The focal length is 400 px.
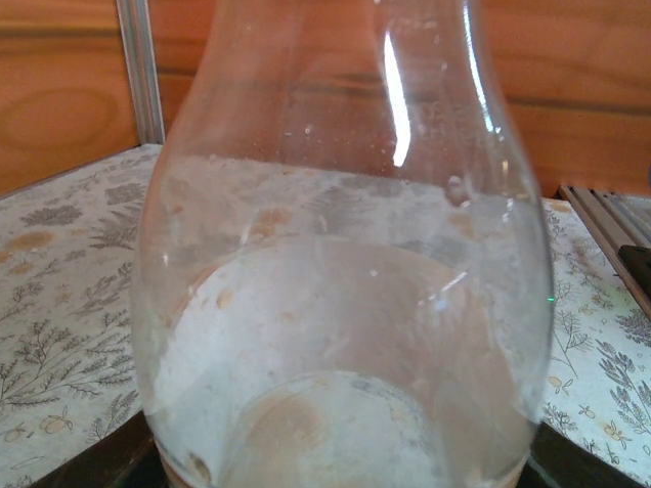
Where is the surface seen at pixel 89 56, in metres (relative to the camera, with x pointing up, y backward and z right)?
(0.298, -0.627, -0.375)

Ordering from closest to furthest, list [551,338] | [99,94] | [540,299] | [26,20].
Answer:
1. [551,338]
2. [540,299]
3. [26,20]
4. [99,94]

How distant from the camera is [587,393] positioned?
266 millimetres

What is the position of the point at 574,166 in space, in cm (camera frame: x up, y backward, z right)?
(11.9, -60.8, 38.3)

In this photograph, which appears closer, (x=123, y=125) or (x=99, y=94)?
(x=99, y=94)

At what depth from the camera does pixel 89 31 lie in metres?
0.62

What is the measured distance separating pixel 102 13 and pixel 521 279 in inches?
28.52

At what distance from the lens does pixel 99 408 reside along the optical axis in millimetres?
236

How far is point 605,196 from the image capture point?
0.60m

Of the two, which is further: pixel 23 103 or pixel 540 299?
pixel 23 103

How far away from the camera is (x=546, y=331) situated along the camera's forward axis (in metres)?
0.31

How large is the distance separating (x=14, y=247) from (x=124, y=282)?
14.2 centimetres

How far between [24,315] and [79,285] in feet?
0.15

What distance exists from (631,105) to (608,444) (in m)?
0.52

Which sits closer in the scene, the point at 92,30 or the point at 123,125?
the point at 92,30

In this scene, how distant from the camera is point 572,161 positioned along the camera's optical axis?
1.986 ft

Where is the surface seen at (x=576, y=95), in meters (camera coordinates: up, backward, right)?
(0.212, -0.564, 0.359)

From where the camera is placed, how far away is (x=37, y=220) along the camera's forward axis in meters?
0.44

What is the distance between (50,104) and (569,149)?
2.552 feet

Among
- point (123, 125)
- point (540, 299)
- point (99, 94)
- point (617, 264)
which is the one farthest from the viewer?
point (123, 125)

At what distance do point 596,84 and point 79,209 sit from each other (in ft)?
2.30

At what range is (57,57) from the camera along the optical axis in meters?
0.58

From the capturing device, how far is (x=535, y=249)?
423 millimetres
